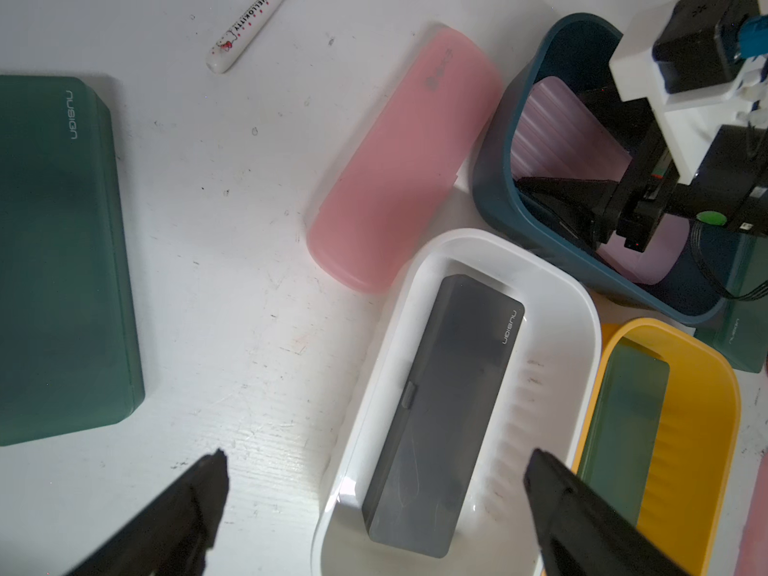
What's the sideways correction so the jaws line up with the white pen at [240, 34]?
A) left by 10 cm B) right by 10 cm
A
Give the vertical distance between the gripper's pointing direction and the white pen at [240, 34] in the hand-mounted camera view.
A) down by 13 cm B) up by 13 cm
B
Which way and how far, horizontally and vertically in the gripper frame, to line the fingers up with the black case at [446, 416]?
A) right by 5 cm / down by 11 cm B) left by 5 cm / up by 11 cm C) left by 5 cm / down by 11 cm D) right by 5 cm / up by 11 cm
A
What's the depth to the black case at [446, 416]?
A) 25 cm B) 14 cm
A
